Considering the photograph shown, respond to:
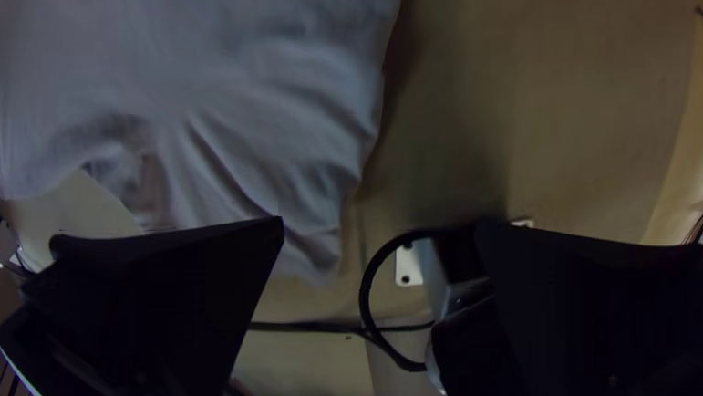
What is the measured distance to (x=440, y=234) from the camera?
0.742 feet

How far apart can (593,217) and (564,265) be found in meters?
0.257

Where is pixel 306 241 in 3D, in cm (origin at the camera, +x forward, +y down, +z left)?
(22.5, 3.2, 3.2)

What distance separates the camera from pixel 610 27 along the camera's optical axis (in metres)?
0.141

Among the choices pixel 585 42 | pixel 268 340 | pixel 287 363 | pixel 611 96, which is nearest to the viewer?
pixel 585 42

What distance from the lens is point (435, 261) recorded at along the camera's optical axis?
208 millimetres

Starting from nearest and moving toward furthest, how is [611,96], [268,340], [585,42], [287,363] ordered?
[585,42] < [611,96] < [268,340] < [287,363]

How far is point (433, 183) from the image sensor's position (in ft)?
0.687

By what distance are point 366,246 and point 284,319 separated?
0.419ft

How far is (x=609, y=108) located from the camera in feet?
0.578

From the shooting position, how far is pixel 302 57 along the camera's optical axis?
0.159 metres

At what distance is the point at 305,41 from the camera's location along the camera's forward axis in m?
0.154

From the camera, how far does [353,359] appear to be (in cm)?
34.7

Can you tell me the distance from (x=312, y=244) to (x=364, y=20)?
0.154 meters

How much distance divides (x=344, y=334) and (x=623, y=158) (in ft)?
1.059

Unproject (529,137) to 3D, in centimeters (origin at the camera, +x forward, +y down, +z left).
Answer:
(19.1, -3.9, -12.4)

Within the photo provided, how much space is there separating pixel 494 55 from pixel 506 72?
0.56 inches

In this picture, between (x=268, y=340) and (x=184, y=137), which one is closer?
(x=184, y=137)

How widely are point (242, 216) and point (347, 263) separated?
0.090 meters

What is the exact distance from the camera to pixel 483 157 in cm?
19.9

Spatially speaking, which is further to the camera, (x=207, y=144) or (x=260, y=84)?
(x=207, y=144)

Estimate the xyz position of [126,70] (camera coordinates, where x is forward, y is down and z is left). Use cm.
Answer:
(16.0, -7.8, 15.7)

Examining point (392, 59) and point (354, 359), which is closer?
point (392, 59)
